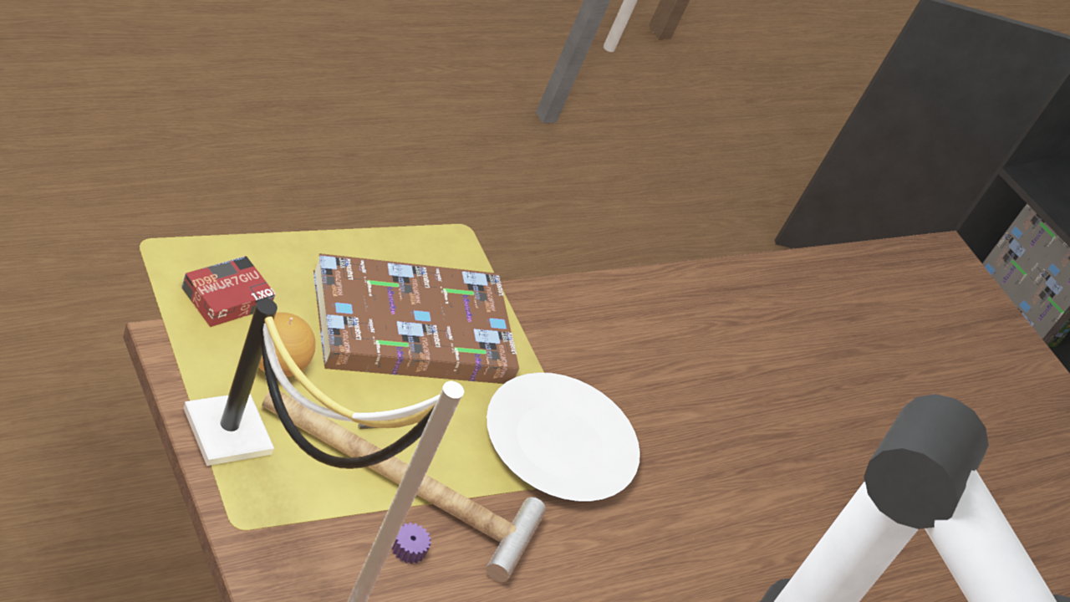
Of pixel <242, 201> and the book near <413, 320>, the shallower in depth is the book near <413, 320>.
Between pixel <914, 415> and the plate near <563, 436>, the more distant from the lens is the plate near <563, 436>.
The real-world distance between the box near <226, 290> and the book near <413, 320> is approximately 0.22 m.
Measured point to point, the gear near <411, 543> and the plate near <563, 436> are 0.28 m apart.
